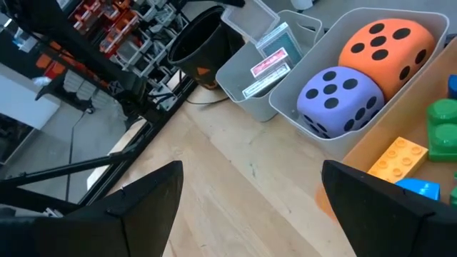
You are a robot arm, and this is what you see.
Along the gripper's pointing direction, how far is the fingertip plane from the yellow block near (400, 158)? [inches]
5.3 inches in the pointing direction.
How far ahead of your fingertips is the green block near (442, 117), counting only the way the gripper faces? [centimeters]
Around 13.5 centimeters to go.
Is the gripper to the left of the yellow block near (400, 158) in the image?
Yes.
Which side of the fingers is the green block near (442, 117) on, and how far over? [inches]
8.4 inches to the right to line up with the green block near (442, 117).
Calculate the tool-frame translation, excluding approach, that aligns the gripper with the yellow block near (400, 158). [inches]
In gripper coordinates, pointing the fingers straight at the yellow block near (400, 158) calls for a shift of 7.1 inches to the right and 2.5 inches down.
